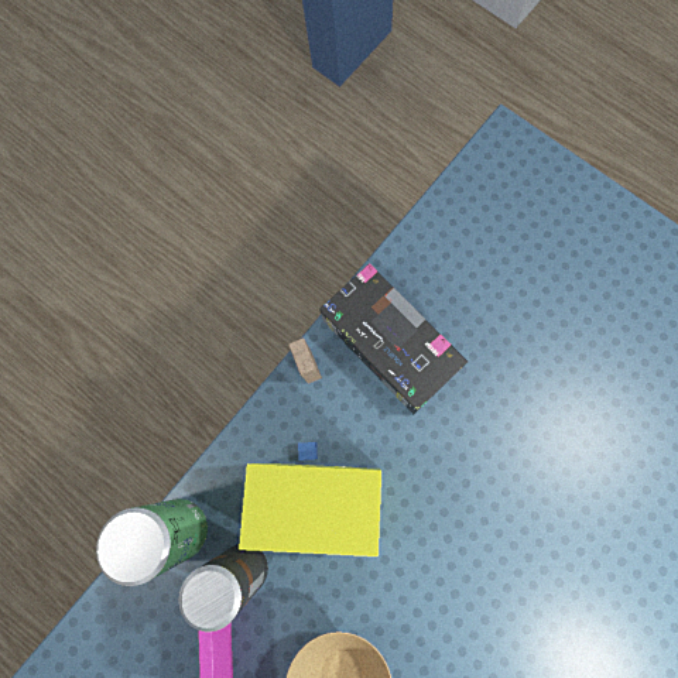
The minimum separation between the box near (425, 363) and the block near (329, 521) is 7.1 centimeters.
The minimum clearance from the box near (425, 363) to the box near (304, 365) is 3.5 centimeters.
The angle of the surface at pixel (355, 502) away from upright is 90 degrees.
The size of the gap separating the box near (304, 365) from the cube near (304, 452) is 6.7 centimeters.
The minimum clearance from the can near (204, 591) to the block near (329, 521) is 1.1 centimeters.
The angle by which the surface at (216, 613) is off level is 0 degrees.
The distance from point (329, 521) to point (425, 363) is 18.7 centimeters.
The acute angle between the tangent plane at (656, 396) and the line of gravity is 90 degrees.
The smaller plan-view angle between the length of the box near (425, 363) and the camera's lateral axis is 47 degrees.
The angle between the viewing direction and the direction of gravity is 13 degrees.
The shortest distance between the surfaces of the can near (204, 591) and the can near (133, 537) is 2.5 centimeters.
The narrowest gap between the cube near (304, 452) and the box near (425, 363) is 10.1 centimeters.
